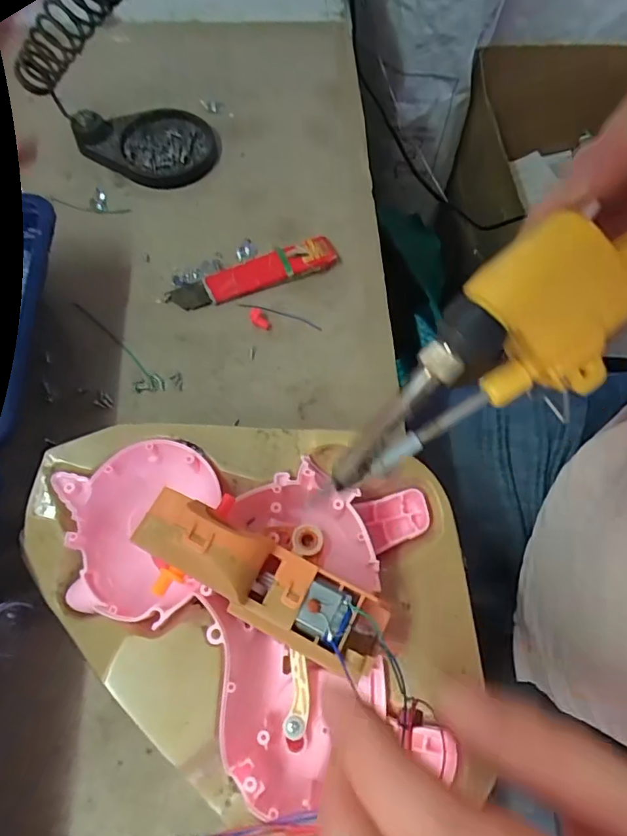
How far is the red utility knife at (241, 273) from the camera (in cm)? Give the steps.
Edge pixels: (169, 302), (336, 249)
Actual size across the view ≈ 10.7 cm
Size in pixels = √((336 − 169)² + (302 − 249)²) = 175 px
Focal length ≈ 510 px
Depth = focal length × actual size ÷ size in pixels = 510 × 10.7 ÷ 175 = 31.2 cm
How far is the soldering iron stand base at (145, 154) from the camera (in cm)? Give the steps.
Edge pixels: (78, 149), (220, 146)
Actual size across the view ≈ 9.6 cm
Size in pixels = √((220 − 78)² + (149 − 146)²) = 142 px
Depth = focal length × actual size ÷ size in pixels = 510 × 9.6 ÷ 142 = 34.5 cm
